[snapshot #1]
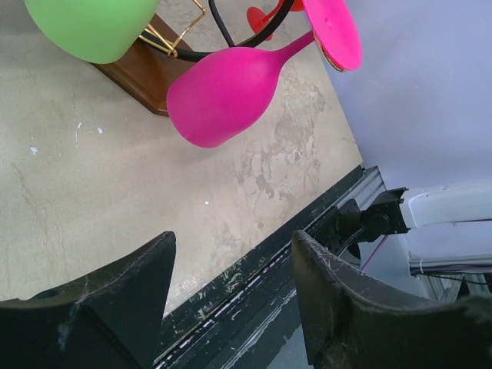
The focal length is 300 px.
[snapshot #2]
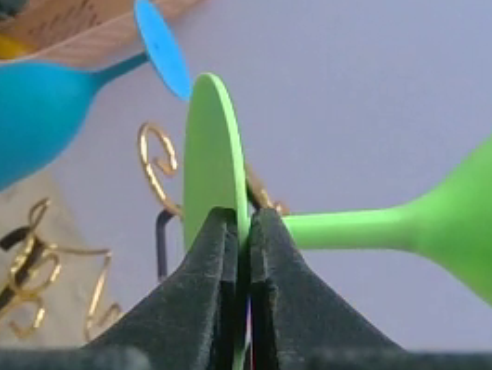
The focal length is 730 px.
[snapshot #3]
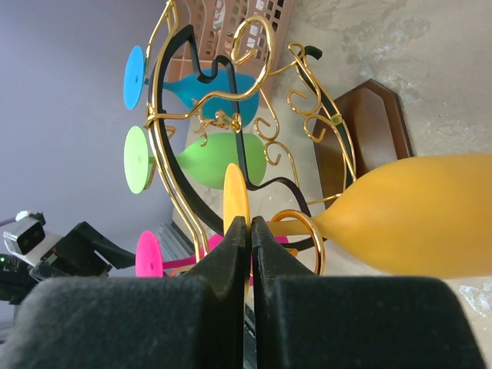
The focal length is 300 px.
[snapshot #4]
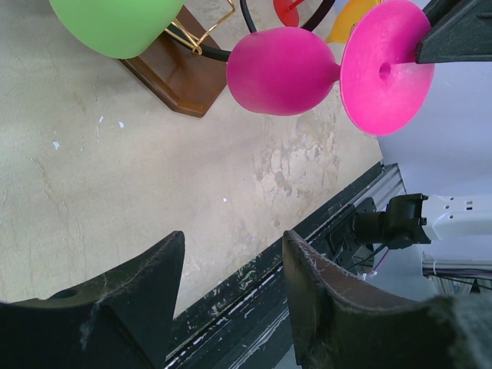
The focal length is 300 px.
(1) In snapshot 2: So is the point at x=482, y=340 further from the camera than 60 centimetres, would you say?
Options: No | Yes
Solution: Yes
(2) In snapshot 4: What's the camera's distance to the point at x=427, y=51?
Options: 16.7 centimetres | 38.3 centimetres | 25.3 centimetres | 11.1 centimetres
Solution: 16.7 centimetres
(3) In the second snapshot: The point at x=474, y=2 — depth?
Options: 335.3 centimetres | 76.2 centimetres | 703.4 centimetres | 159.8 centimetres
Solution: 76.2 centimetres
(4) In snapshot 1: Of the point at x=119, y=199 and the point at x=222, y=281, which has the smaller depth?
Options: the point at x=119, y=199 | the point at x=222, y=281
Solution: the point at x=119, y=199
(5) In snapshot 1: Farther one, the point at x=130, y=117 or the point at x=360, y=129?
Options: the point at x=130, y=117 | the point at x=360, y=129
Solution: the point at x=360, y=129
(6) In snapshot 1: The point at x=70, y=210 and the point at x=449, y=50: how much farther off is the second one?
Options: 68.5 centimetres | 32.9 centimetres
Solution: 32.9 centimetres
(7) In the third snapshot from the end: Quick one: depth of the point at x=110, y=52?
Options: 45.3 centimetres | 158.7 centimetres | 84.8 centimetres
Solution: 84.8 centimetres
